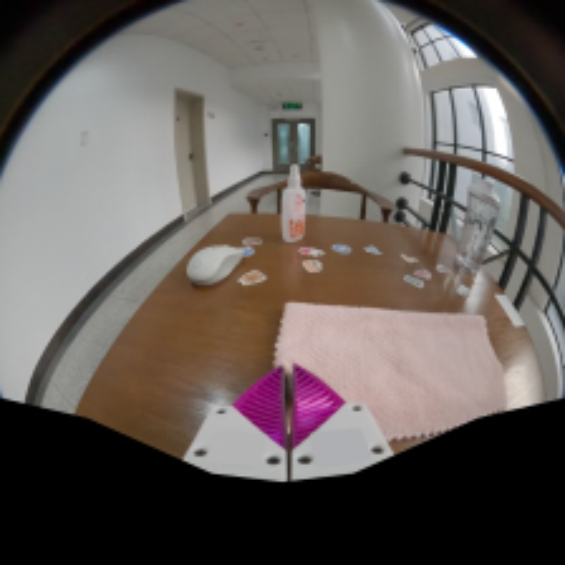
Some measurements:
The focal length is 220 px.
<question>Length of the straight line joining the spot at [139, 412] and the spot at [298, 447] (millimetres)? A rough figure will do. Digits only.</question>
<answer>178</answer>
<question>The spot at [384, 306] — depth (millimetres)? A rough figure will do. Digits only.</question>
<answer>279</answer>
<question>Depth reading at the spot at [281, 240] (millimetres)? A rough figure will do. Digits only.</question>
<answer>455</answer>
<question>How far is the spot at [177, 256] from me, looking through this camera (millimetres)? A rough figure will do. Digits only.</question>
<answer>1980</answer>
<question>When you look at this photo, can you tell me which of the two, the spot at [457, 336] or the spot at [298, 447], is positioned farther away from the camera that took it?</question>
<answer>spot at [457, 336]</answer>
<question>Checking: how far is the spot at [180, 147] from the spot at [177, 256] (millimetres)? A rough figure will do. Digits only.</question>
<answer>2028</answer>
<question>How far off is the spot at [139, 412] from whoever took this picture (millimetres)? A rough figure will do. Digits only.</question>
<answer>149</answer>
